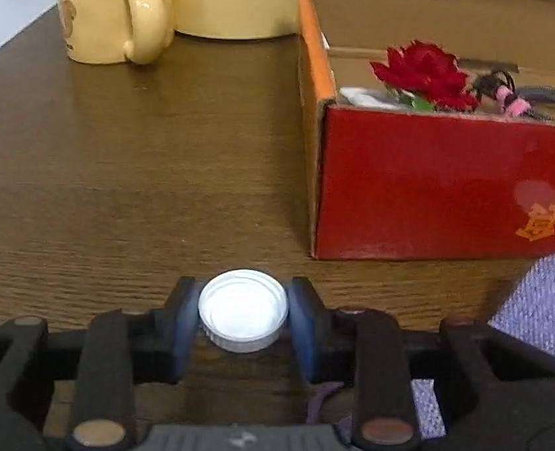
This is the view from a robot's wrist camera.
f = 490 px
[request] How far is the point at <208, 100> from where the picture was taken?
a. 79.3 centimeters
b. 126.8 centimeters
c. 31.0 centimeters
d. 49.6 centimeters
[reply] c.
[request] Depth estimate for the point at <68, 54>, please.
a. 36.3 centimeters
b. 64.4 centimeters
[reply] a.
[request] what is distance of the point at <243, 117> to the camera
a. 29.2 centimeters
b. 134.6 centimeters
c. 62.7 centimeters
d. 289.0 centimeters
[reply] a.
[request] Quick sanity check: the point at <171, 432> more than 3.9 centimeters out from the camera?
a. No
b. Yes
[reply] b.
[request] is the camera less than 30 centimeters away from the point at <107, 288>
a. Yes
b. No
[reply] a.
